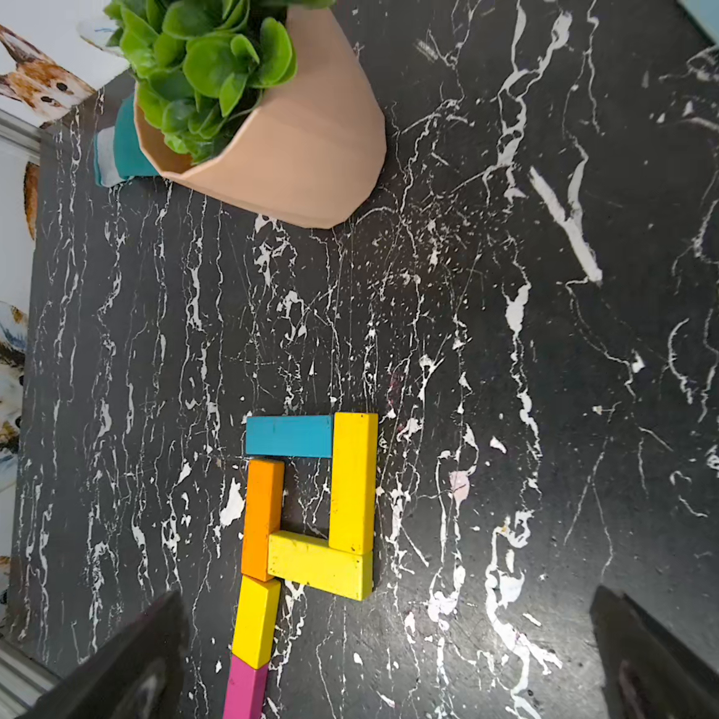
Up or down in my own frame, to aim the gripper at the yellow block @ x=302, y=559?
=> down
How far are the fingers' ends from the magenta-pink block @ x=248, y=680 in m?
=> 0.318
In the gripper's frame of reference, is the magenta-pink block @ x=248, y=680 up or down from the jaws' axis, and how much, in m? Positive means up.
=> -0.264
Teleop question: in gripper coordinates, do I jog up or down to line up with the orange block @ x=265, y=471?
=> down
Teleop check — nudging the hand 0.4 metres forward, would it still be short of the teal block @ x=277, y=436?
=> no
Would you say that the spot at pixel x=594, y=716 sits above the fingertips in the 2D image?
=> no
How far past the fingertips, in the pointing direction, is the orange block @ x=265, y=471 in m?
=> 0.205
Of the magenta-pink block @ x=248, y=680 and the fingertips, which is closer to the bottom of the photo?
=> the magenta-pink block @ x=248, y=680
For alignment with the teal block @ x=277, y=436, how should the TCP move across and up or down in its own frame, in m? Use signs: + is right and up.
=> -0.096, -0.101
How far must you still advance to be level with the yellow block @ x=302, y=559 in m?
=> 0.158
